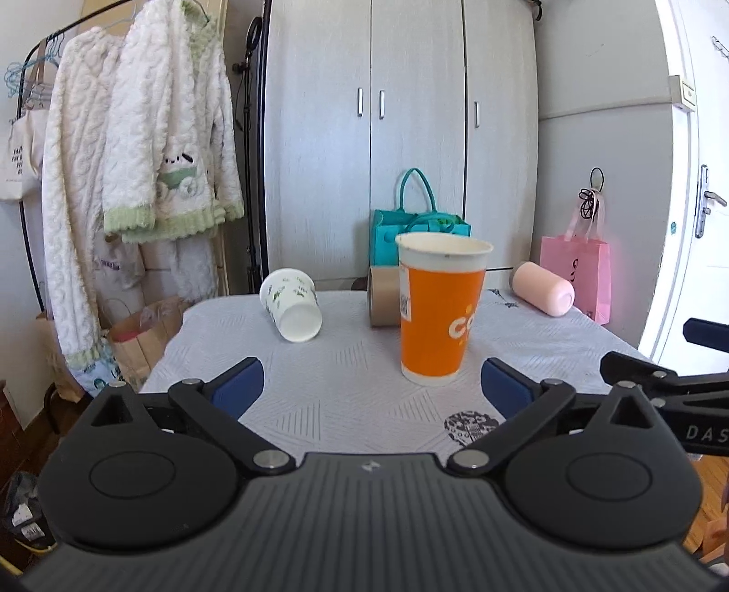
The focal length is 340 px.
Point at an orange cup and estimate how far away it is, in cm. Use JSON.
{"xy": [435, 314], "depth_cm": 28.4}
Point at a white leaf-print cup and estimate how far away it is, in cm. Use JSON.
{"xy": [291, 303], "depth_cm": 37.3}
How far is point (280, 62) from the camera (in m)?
0.89
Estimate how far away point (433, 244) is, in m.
0.31
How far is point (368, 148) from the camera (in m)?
1.05
